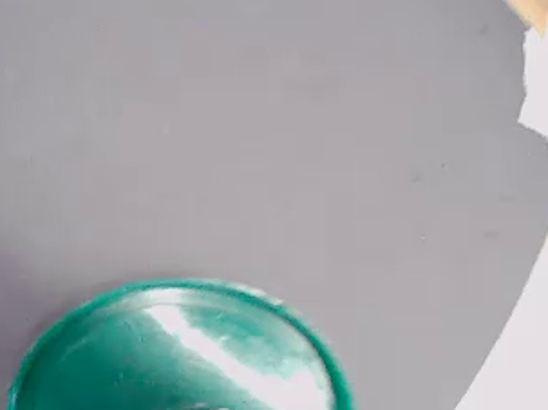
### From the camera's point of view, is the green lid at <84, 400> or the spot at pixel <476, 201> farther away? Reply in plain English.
Seen from the camera, of the spot at pixel <476, 201> and the green lid at <84, 400> the further one is the spot at pixel <476, 201>.

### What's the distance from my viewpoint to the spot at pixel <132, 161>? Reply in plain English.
Looking through the camera, the spot at pixel <132, 161> is about 11.3 cm away.

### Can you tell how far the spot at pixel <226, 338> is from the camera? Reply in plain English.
From where the picture was taken, the spot at pixel <226, 338> is about 11.3 cm away.

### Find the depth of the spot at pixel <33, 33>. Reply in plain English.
The spot at pixel <33, 33> sits 10.8 cm from the camera.

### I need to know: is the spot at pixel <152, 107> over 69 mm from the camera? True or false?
true

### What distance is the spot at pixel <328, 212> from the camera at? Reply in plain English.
From where the picture was taken, the spot at pixel <328, 212> is about 12.4 cm away.

